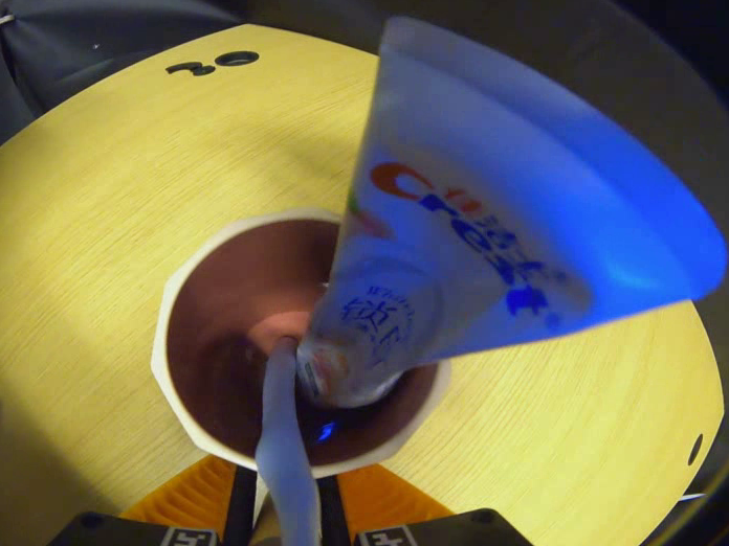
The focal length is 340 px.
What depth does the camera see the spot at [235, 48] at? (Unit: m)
0.336 metres

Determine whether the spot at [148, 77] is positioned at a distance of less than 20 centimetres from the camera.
no

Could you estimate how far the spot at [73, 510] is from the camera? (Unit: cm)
9.6 centimetres

